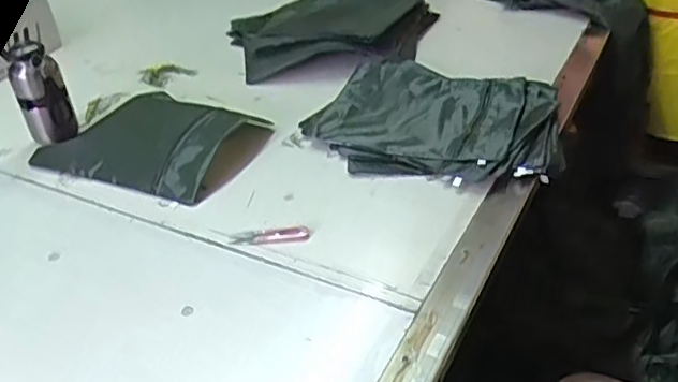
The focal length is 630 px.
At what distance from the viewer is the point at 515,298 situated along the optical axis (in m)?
1.243

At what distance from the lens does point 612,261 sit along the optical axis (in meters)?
1.194

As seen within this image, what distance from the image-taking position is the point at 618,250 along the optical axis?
1.195m

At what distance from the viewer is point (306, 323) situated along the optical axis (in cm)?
69.1

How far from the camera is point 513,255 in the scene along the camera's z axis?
1236 mm

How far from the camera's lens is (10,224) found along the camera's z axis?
87.5 centimetres

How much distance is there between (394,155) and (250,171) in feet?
0.718

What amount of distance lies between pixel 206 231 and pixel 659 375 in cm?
83.1

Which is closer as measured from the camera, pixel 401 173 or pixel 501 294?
pixel 401 173

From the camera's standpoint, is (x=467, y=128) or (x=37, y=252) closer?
(x=37, y=252)

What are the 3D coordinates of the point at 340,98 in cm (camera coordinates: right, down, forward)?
(0.3, -16.2, 109.9)

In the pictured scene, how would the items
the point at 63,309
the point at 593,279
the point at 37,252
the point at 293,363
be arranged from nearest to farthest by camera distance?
the point at 293,363 → the point at 63,309 → the point at 37,252 → the point at 593,279

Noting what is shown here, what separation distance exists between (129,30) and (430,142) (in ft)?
4.000

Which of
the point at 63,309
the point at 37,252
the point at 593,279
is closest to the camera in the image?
the point at 63,309

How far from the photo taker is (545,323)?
4.035 ft

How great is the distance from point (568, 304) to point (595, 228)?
0.157 m

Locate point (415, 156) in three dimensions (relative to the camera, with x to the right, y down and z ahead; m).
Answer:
(0.115, -0.052, 0.946)

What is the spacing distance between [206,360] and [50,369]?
16.6 cm

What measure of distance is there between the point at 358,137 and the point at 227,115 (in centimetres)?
21.4

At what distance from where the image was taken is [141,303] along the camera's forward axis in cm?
73.4

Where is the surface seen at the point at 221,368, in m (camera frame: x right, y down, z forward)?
(-0.123, 0.185, 0.659)

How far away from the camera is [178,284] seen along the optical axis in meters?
0.750

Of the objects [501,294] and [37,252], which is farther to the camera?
[501,294]
